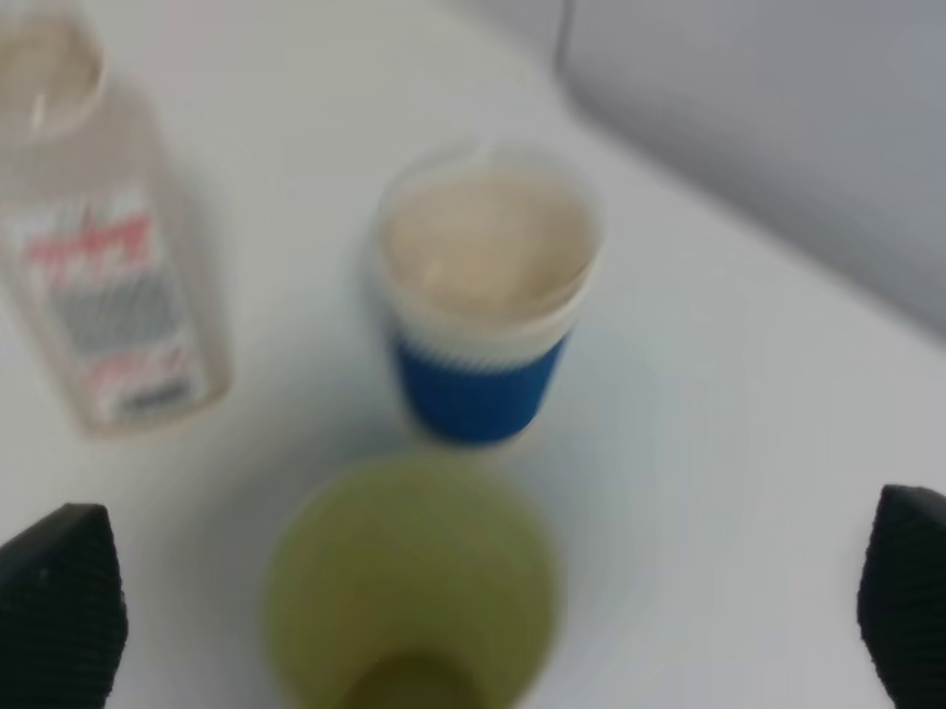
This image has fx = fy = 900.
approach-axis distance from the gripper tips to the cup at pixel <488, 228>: 0.239 m
